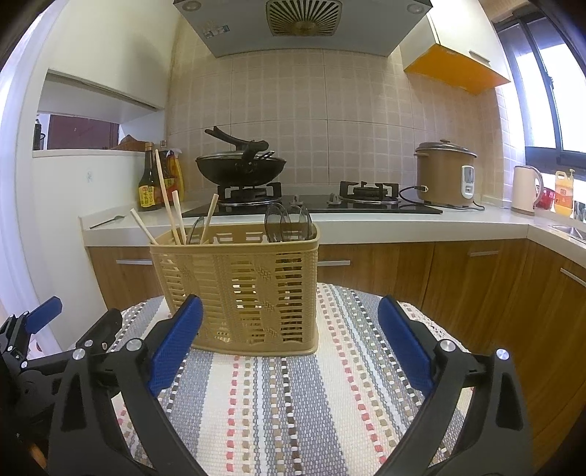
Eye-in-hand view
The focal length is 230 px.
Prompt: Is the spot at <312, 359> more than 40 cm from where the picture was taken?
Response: no

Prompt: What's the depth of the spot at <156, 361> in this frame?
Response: 6.0 cm

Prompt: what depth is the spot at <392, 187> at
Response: 75.3 cm

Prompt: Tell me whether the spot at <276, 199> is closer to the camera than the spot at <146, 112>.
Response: yes

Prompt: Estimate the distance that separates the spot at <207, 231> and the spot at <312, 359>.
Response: 20.4 cm

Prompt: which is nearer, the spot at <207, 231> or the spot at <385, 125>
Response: the spot at <207, 231>

